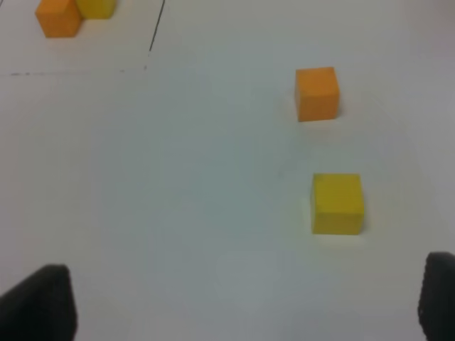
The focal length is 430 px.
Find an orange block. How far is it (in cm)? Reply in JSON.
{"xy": [316, 84], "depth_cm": 42.8}
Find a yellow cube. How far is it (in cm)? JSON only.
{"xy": [337, 197], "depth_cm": 34.7}
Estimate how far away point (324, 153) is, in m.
0.42
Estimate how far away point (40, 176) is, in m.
0.41
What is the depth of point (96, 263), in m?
0.35
